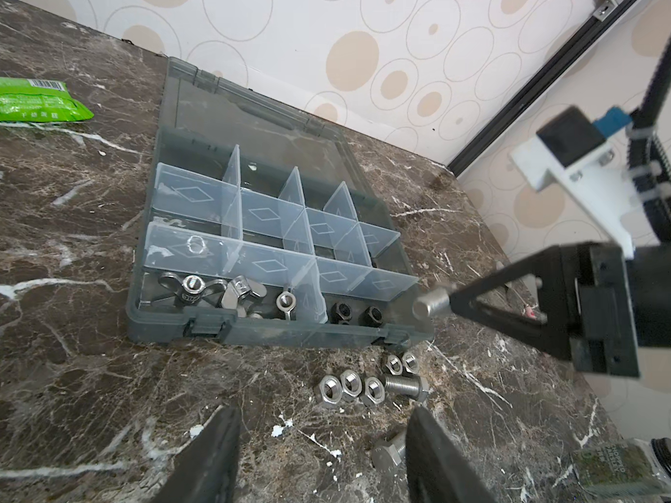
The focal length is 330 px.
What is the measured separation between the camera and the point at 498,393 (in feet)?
1.488

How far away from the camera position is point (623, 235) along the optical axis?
0.199m

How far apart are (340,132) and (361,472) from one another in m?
0.496

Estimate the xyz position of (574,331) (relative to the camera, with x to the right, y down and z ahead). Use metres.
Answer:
(0.146, 0.046, 0.209)

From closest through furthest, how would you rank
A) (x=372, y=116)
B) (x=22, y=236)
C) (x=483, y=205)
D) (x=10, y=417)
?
(x=10, y=417), (x=22, y=236), (x=372, y=116), (x=483, y=205)

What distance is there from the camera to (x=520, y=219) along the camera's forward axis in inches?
31.34

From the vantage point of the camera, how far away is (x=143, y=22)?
462 mm

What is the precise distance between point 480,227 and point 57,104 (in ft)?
2.438

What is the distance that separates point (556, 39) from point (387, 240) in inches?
25.30

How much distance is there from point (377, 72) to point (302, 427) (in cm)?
60.8

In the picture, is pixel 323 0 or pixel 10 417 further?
pixel 323 0

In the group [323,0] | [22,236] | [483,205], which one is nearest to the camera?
[22,236]

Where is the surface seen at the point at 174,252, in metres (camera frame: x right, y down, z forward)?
(-0.134, 0.000, 0.269)

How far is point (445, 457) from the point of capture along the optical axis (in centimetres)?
7.6

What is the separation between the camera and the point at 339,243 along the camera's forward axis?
0.412 m

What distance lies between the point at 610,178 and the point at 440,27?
1.779 ft

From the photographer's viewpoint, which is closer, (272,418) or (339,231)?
(272,418)

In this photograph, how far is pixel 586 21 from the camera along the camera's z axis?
69.7 cm

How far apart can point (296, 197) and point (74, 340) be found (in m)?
0.232

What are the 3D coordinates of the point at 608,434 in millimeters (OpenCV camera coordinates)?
(434, 271, 550)

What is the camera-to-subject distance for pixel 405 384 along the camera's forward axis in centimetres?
35.0

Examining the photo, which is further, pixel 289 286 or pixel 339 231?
pixel 339 231

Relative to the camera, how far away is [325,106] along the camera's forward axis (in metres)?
0.671
